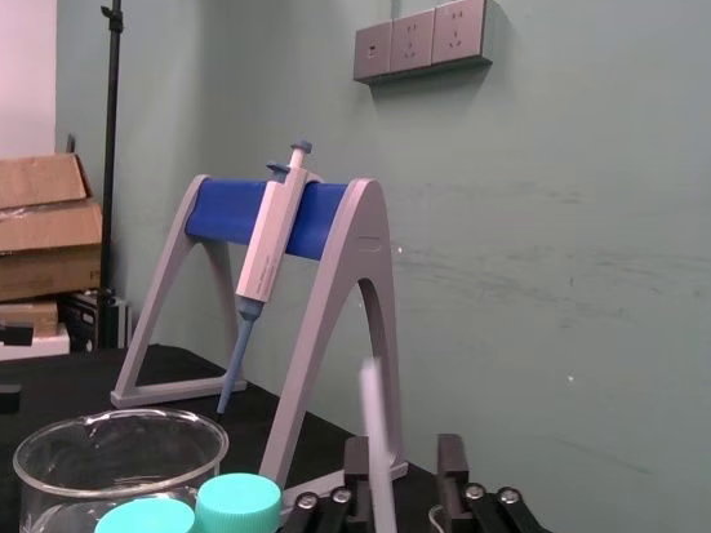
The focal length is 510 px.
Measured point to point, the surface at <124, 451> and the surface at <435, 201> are 62.5cm apart.
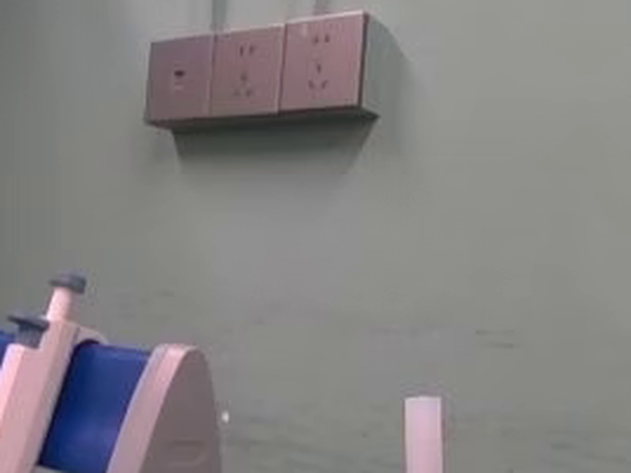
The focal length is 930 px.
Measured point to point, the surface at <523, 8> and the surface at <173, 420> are 49.9cm apart.
